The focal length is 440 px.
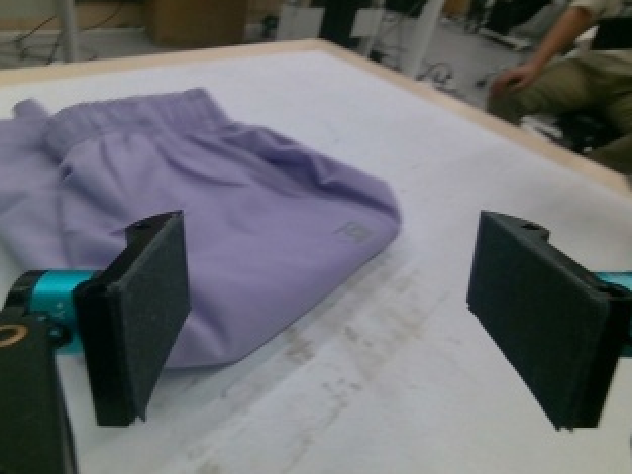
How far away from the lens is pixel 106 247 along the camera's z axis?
19.0cm

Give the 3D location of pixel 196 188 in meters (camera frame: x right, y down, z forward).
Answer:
(-0.073, -0.030, 0.265)

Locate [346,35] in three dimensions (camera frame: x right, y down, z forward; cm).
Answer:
(10.8, -73.9, 160.5)

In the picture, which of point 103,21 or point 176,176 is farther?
point 103,21

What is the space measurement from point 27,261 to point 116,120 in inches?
4.31

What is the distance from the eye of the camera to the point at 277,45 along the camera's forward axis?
598 millimetres

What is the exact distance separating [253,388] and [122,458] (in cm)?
5.8

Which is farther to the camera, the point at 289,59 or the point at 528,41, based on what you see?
the point at 528,41

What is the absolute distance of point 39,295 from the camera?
2.35 inches

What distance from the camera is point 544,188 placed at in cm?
43.2

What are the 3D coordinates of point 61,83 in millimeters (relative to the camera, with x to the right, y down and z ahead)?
(-223, -135, 369)

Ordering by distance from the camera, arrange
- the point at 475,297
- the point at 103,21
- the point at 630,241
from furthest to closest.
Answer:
the point at 103,21 > the point at 630,241 > the point at 475,297

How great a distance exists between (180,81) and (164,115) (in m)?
0.158

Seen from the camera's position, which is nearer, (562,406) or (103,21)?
(562,406)

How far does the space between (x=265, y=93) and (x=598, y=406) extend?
42.6 cm

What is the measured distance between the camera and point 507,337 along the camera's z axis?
98 millimetres

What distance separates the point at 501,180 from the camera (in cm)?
42.2

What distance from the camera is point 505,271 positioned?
3.89 inches

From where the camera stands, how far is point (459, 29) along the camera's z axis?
4.101 metres

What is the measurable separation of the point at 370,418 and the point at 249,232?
0.117 meters

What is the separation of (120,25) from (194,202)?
2.778 metres

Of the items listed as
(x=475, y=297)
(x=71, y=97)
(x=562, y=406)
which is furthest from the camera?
(x=71, y=97)

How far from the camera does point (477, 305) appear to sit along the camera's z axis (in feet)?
0.373
